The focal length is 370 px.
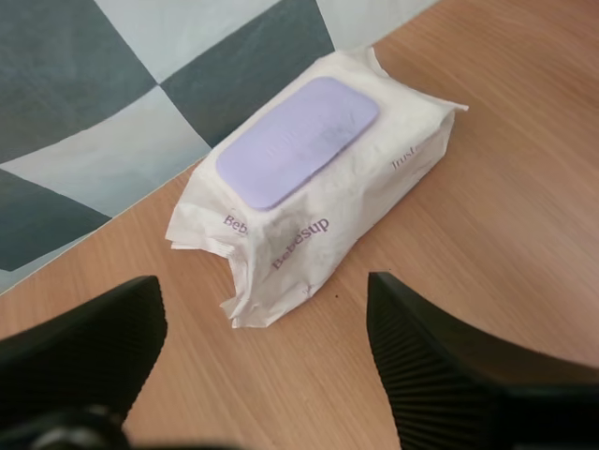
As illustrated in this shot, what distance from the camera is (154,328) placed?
0.113 metres

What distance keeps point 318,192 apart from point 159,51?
179mm

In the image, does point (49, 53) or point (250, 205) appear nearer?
point (250, 205)

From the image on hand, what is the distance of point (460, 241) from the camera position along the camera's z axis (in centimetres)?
26.9

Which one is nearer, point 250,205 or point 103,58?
point 250,205

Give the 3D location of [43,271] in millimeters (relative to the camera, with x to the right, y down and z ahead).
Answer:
(-251, 46, 345)

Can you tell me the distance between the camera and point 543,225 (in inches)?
10.20

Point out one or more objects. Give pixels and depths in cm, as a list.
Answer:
- cream wet wipes pack (310,234): 24.4 cm
- lid (298,141): 24.0 cm

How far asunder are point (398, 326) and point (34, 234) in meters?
0.412

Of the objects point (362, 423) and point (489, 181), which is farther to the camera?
point (489, 181)

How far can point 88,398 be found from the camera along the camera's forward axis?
3.10 inches

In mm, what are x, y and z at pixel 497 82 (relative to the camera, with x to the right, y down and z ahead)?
(168, -124, 317)

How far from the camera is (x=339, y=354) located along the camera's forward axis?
0.255m

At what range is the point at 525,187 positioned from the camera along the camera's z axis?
0.273 meters

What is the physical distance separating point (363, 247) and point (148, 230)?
199 mm

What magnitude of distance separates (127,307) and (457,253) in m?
0.231

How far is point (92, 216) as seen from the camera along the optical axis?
0.382 meters

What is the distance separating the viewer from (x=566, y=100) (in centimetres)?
29.4
